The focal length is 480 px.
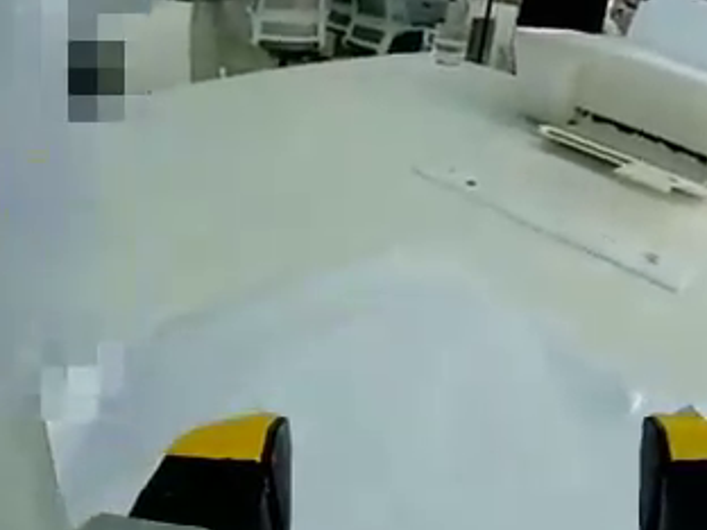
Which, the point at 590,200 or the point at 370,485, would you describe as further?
the point at 590,200

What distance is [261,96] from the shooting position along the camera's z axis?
0.68m

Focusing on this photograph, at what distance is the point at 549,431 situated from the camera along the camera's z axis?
0.23 meters

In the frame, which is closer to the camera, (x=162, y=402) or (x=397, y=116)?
(x=162, y=402)

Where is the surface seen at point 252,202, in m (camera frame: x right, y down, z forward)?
(-0.091, -0.053, 0.419)

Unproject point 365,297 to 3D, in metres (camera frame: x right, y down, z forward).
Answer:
(0.008, 0.022, 0.320)

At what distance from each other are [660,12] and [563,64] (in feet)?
1.08

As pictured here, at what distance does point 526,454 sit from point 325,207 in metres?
0.27

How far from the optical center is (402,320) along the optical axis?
0.30 meters

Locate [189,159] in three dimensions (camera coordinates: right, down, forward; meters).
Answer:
(-0.181, -0.106, 0.484)

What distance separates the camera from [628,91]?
0.55 metres

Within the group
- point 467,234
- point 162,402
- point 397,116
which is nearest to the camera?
point 162,402

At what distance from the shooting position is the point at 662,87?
0.50m

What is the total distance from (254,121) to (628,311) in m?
0.48

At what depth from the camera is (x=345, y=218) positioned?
0.40 m

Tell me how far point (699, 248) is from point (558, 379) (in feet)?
0.89

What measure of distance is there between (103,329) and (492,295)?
26.7 cm

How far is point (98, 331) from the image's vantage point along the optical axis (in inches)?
10.84

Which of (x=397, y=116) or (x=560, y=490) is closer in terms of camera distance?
(x=560, y=490)

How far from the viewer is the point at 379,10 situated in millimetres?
2690

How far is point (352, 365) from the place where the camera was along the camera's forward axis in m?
0.27

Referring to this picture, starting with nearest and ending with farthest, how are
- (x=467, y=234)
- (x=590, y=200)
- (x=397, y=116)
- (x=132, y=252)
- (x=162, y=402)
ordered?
(x=162, y=402), (x=132, y=252), (x=467, y=234), (x=590, y=200), (x=397, y=116)

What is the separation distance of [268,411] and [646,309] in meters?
0.28
